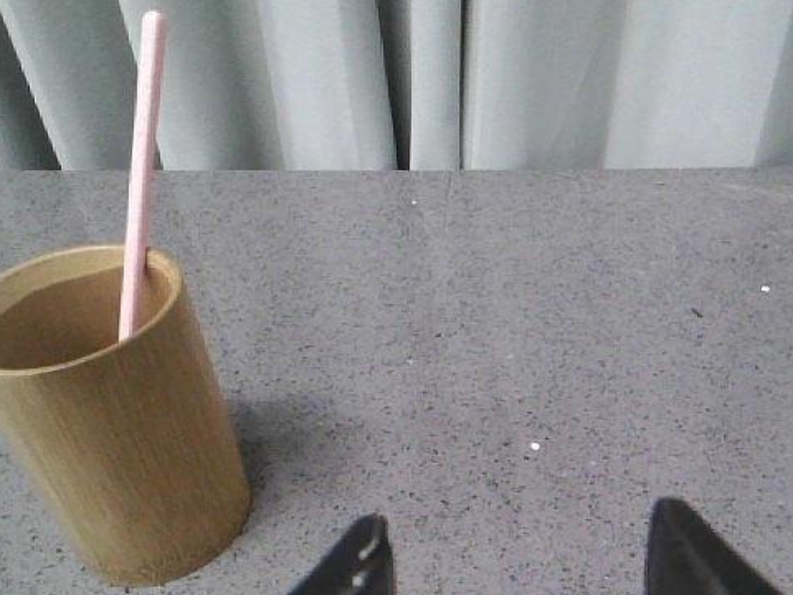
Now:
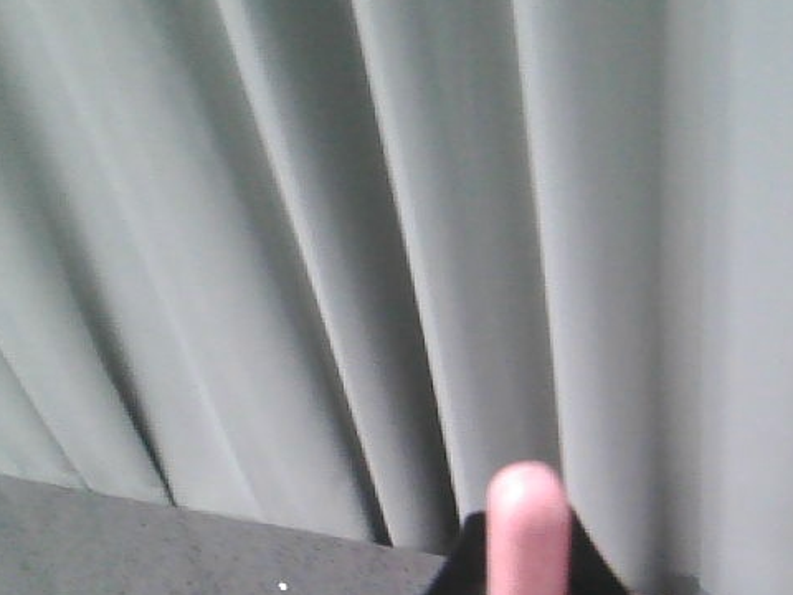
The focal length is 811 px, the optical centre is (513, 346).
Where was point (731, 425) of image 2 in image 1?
out of view
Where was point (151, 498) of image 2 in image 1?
out of view
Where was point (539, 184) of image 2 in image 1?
out of view
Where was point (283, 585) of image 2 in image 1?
out of view
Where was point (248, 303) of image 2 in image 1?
out of view
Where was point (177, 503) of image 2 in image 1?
out of view
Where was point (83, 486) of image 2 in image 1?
out of view
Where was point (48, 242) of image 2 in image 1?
out of view
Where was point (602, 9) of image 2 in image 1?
out of view
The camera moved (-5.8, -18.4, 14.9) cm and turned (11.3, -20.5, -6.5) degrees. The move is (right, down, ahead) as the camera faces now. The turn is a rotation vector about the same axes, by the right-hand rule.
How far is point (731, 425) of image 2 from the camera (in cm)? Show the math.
Same point in image 1: out of view, so can't triangulate
Depth by eye ≈ 49.8 cm
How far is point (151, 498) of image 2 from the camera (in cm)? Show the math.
Same point in image 1: out of view, so can't triangulate
Depth by eye ≈ 71.6 cm
